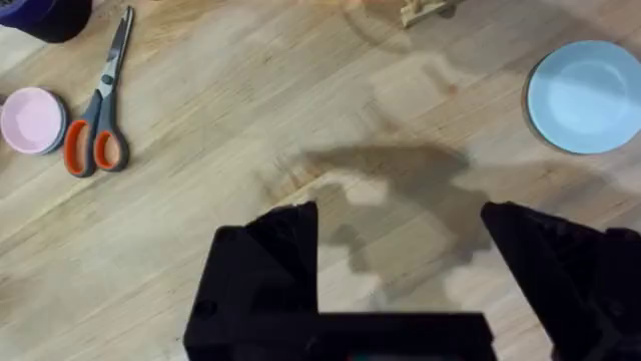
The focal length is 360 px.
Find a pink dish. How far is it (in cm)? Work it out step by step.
Location: (32, 119)
Edge pixels: (34, 86), (34, 153)
Span in the image = 153 - 86 = 67 px
Actual span ~ 8.0 cm
Depth = focal length * actual span / span in the image = 360 * 8.0 / 67 = 43.0 cm
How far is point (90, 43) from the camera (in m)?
0.445
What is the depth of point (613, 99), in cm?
36.5
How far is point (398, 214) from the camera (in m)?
0.396
